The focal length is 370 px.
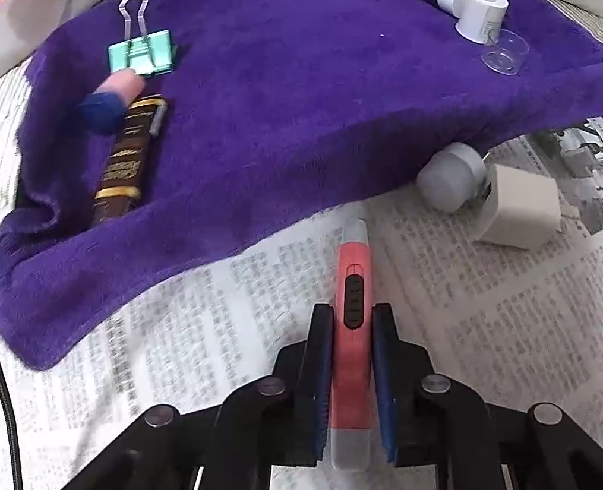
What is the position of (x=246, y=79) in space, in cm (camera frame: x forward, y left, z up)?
(18.3, 3.2, 8.9)

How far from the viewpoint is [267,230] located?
140mm

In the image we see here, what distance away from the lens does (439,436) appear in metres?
0.063

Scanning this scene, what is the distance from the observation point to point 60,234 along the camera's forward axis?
0.130 m

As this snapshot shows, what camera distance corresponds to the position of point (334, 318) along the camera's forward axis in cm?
11.5

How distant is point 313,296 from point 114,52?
0.626ft

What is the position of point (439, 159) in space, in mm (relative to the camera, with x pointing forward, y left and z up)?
(135, -55, 34)

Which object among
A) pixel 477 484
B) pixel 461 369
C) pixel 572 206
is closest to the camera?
pixel 477 484

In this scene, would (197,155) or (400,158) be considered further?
(197,155)

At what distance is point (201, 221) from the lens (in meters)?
0.122

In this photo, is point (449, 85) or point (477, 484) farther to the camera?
point (449, 85)

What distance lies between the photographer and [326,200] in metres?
0.138

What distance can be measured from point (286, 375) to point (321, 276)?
0.191 ft

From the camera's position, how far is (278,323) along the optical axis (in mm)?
133

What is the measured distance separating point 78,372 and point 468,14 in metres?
0.287

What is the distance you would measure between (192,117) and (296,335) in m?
0.120

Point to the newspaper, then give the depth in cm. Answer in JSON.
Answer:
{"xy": [533, 343], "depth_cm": 11.8}

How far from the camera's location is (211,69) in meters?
0.190

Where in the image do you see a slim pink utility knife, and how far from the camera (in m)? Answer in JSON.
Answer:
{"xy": [351, 321], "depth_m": 0.112}
